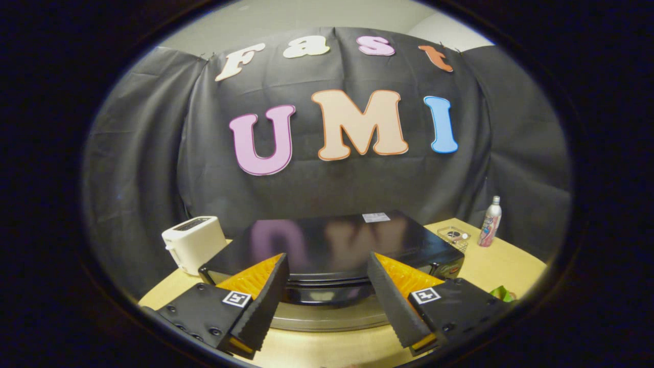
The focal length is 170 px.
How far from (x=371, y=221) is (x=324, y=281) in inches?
6.58

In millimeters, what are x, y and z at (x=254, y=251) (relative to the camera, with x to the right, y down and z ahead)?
(-104, 96, 199)

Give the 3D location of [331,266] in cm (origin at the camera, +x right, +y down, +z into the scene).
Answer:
(0.1, 9.7, 17.0)

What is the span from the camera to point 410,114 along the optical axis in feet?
1.844

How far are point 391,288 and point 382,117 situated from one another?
25.20 inches

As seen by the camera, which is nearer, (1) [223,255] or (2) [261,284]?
(2) [261,284]

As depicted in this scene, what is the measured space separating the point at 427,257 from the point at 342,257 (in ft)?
0.340

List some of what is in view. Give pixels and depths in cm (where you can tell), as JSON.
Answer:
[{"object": "worktop", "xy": [506, 266]}, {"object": "toaster oven", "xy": [332, 245], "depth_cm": 21.7}]

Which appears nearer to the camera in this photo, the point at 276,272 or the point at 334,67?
the point at 276,272

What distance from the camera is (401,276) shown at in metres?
0.097

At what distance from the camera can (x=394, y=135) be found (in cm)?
57.7

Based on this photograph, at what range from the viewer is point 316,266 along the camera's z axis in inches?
6.74

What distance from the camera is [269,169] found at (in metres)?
0.615

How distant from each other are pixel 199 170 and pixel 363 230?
0.758 metres

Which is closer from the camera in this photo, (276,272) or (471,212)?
(276,272)

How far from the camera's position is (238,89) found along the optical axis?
0.541 metres

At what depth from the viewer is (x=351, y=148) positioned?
0.587 meters

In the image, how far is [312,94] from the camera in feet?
1.790
